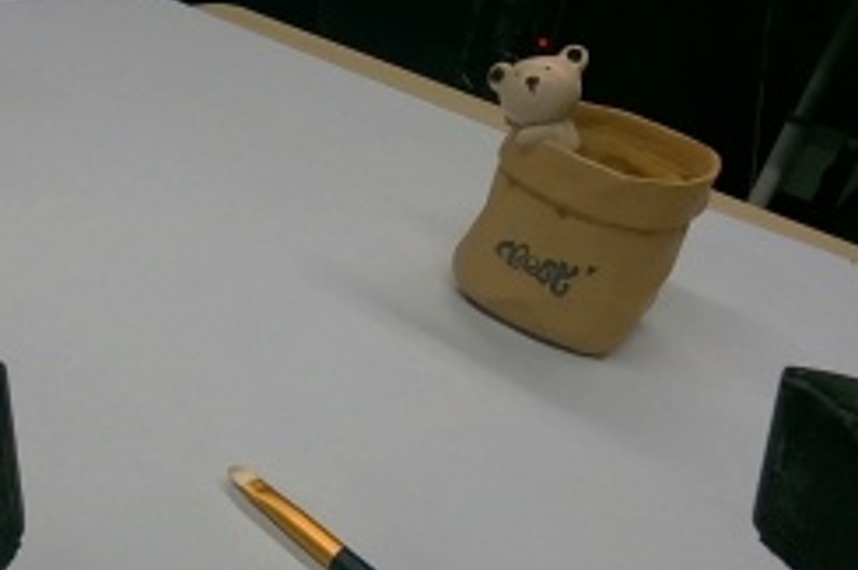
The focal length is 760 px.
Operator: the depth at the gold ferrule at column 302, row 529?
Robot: 21.0 cm
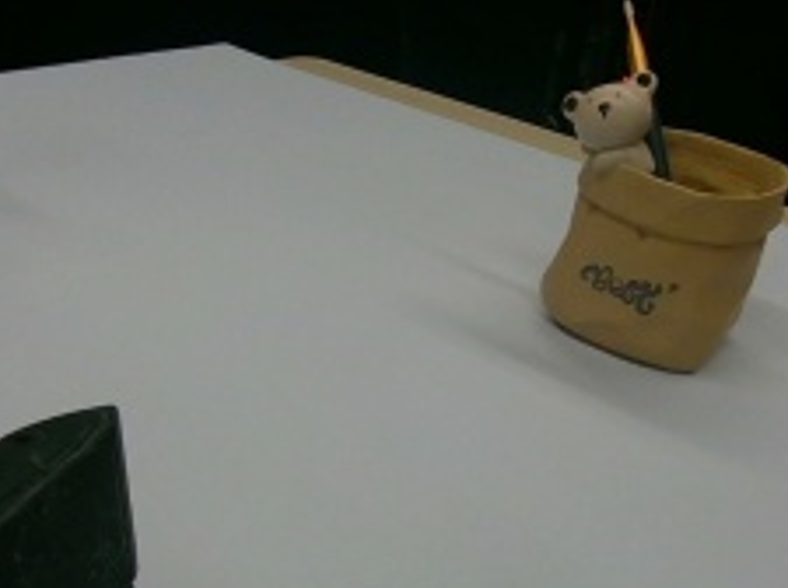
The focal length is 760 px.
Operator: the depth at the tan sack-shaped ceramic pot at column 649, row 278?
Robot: 28.8 cm
